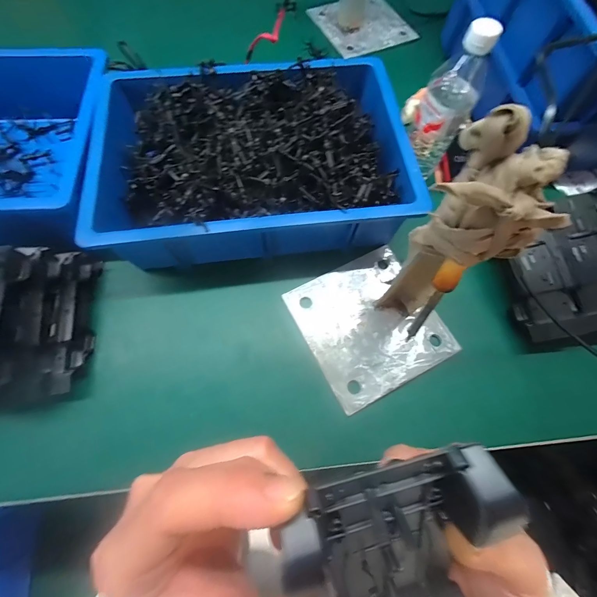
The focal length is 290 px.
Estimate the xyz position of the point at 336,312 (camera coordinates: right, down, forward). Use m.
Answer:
(0.057, 0.021, 0.432)

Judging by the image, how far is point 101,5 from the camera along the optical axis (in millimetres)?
817

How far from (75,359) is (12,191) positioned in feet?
1.082

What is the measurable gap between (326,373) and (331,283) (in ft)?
0.453

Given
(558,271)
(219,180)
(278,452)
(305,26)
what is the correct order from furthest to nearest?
(305,26)
(558,271)
(219,180)
(278,452)

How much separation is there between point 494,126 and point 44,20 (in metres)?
1.182

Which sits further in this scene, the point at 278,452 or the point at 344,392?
the point at 344,392

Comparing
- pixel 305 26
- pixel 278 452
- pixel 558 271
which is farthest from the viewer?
pixel 305 26

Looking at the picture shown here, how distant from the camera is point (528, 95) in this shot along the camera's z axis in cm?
45.2

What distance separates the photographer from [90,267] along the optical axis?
0.440 meters

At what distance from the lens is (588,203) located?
1.336 ft

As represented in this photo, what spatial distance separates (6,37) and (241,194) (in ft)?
2.985

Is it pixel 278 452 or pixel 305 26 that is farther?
pixel 305 26

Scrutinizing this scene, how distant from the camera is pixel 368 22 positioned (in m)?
0.685

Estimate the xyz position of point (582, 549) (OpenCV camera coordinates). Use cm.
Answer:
(67.6, 59.9, 68.2)

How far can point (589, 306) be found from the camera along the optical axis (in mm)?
400

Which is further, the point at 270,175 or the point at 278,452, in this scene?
the point at 270,175

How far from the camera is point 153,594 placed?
0.106 m

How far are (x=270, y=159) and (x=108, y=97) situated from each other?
0.941ft

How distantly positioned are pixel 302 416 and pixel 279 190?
0.321 meters

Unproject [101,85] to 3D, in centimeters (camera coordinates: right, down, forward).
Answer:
(-30.9, -33.4, 44.9)

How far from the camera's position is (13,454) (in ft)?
1.436

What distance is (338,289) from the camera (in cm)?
44.6
